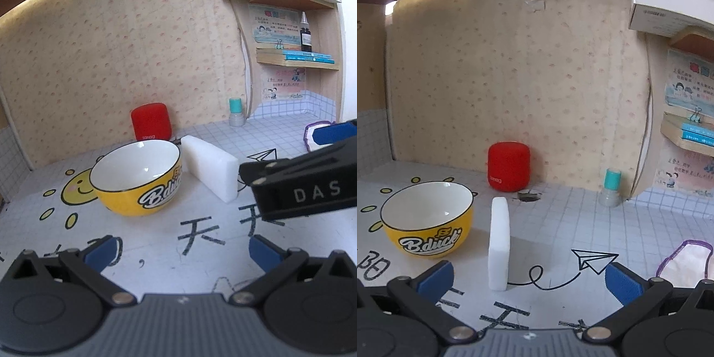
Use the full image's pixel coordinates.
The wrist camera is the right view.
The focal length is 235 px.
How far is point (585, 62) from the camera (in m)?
0.335
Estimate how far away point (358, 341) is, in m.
0.041
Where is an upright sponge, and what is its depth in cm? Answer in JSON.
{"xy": [499, 241], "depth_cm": 21.9}
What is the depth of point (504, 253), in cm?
21.1
